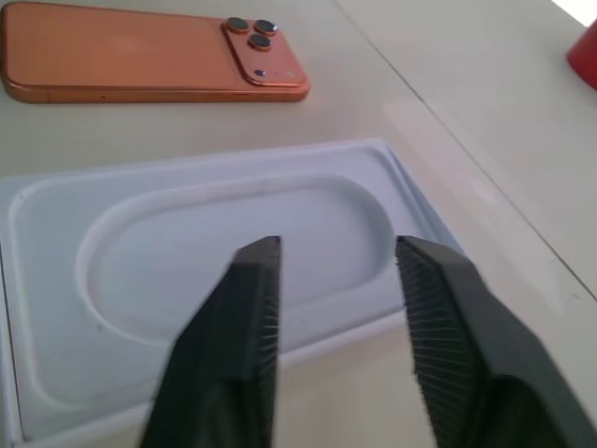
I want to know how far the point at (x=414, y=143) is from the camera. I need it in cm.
About 29.1 cm.
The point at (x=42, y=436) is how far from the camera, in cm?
About 11.3 cm.
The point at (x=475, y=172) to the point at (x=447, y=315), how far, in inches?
About 9.8 in.
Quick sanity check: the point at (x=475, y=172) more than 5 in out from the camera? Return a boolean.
True
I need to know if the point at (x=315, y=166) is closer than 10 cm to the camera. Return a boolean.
False
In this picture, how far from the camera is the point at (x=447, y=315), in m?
About 0.067 m.
